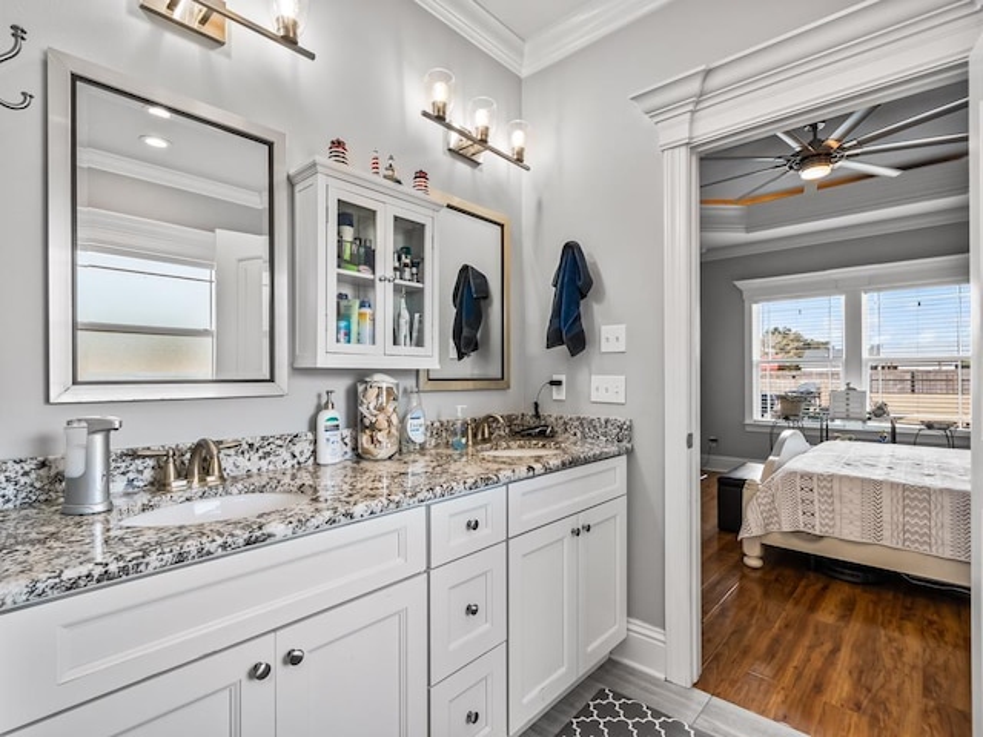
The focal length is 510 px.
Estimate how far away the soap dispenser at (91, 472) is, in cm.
107.9
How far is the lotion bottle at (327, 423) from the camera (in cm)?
165.5
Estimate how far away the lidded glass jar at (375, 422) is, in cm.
176.3
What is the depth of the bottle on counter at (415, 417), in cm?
194.8
